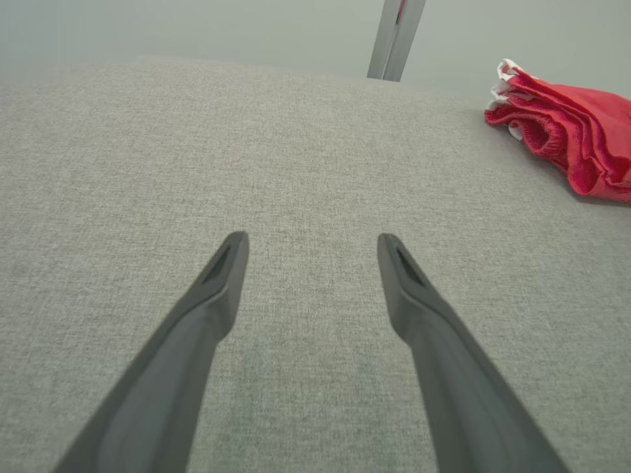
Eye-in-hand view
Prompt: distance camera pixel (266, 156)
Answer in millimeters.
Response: Relative to the camera, pixel (266, 156) sits at a depth of 232 millimeters.

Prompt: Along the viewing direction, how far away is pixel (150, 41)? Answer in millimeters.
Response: From the viewpoint of this photo, pixel (150, 41) is 621 millimeters away.

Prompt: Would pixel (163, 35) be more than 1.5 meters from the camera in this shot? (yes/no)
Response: No

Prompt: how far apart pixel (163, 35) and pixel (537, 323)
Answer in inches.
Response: The Euclidean distance from pixel (163, 35) to pixel (537, 323) measures 30.0 inches.

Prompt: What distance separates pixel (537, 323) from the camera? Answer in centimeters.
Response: Measured from the camera, pixel (537, 323) is 17.5 centimeters away.

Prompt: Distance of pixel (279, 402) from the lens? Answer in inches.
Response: The distance from the camera to pixel (279, 402) is 5.3 inches.

